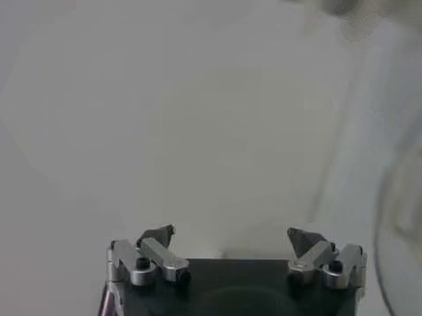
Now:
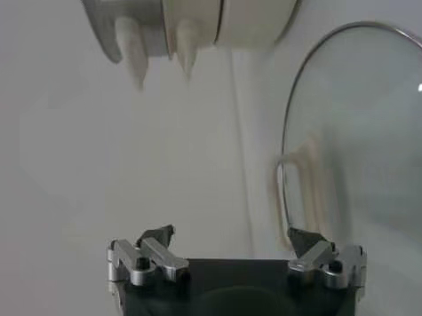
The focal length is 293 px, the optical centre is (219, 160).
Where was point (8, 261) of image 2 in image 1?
[103, 149]
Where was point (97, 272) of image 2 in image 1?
[169, 183]
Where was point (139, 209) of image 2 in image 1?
[219, 142]
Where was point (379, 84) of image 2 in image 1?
out of view
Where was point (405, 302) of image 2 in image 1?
out of view
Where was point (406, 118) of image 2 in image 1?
out of view
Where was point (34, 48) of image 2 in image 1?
out of view
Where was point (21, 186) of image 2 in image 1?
[128, 91]
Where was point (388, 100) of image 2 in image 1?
out of view
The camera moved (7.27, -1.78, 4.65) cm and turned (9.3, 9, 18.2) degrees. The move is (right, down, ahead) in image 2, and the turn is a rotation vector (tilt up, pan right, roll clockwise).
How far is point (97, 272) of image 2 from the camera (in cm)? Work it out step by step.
Same point in image 1: (169, 183)
Lens distortion: small
With the camera's turn undone = (169, 183) rotated by (-9.3, -9, -18.2) degrees = (137, 256)
Parallax in x = 137 - 97 = 40 px
Pixels from centre = 137 - 219 = -82 px
Depth = (focal length × move right - pixels from centre × move ahead) / parallax = (293 × 7.27 - (-82) × 4.65) / 40 = (2130.11 - (-381.3)) / 40 = 2511.41 / 40 = 62.8 cm
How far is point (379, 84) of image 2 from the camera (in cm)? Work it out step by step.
Same point in image 1: out of view, so can't triangulate
Depth ≈ 22.5 cm
